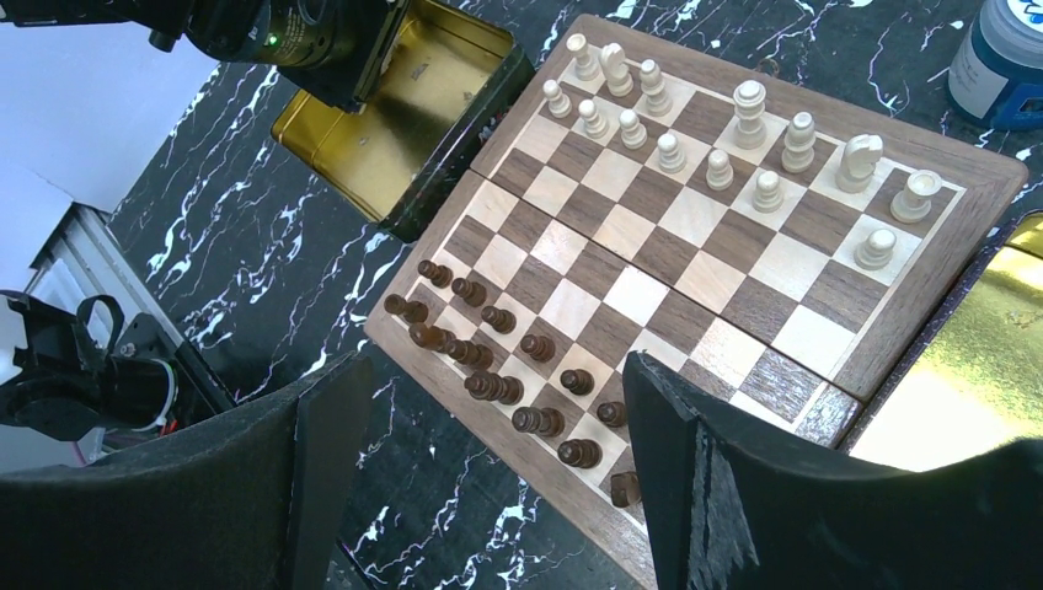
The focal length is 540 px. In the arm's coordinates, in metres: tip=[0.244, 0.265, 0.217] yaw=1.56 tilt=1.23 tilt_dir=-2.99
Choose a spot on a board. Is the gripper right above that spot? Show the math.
Board: at (631, 261)
Going straight down, the gripper lands at: (632, 421)
Offset right in the picture ≈ 0.008 m
Offset up in the picture ≈ 0.095 m
Picture right, in the arm's axes = (cos(yaw), sin(yaw)) = (cos(1.56), sin(1.56)) = (0.011, 1.000)
Picture up, in the arm's axes = (-sin(yaw), cos(yaw)) = (-1.000, 0.011)
Move = offset right × picture right + offset up × picture up = 0.008 × (0.011, 1.000) + 0.095 × (-1.000, 0.011) = (-0.095, 0.009) m
Goal = tip + move = (0.244, 0.265) + (-0.095, 0.009) = (0.149, 0.274) m
Distance to move = √((-0.095)² + 0.009²) = 0.095 m
Lined up (within 0.02 m)? 0.095 ≥ 0.02, so no
